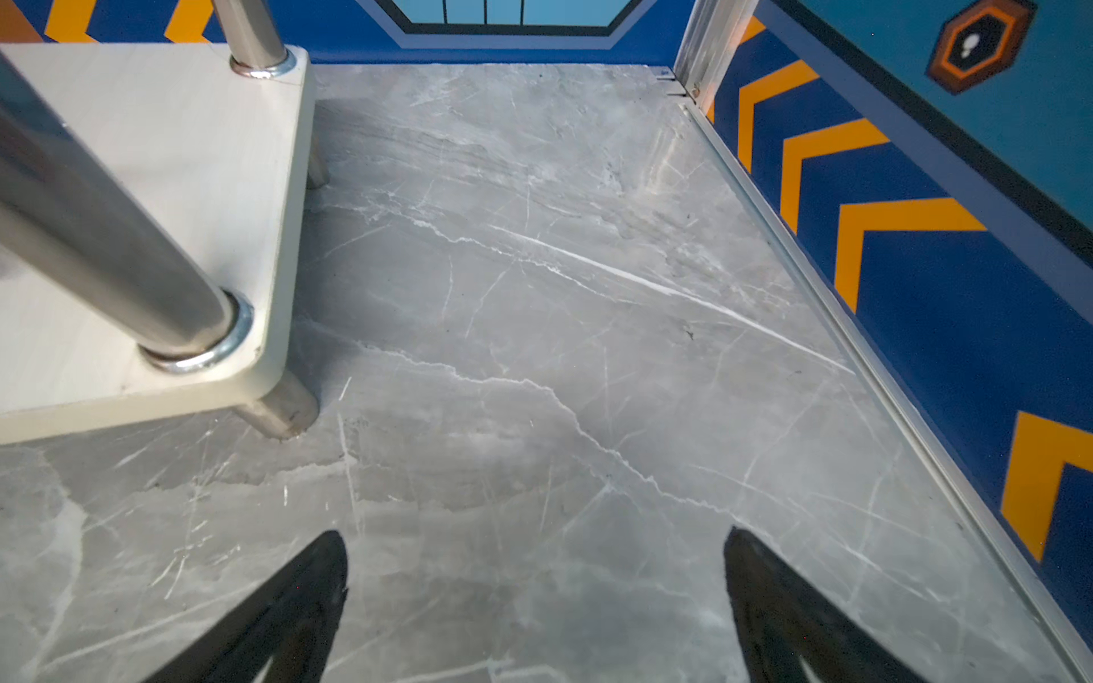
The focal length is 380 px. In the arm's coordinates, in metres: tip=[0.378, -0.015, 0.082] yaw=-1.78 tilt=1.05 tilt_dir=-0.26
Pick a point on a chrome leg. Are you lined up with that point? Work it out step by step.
Chrome leg: pixel (282, 414)
Going straight down, the gripper lands at: (514, 569)
Error right in the picture: about -0.098 m
Error up in the picture: about 0.051 m
Picture right, in the arm's axes = (cos(yaw), sin(yaw)) = (cos(-1.78), sin(-1.78)) = (-0.208, -0.978)
Picture up, in the arm's axes = (-sin(yaw), cos(yaw)) = (0.978, -0.208)
Move = error right * picture right + error up * picture up = -0.098 * (-0.208, -0.978) + 0.051 * (0.978, -0.208) = (0.070, 0.085) m
New position = tip + move = (0.378, -0.015) + (0.070, 0.085) = (0.448, 0.070) m
Length of the move = sqrt(0.070^2 + 0.085^2) = 0.110 m
Lined up (within 0.02 m)? 0.110 >= 0.02, so no
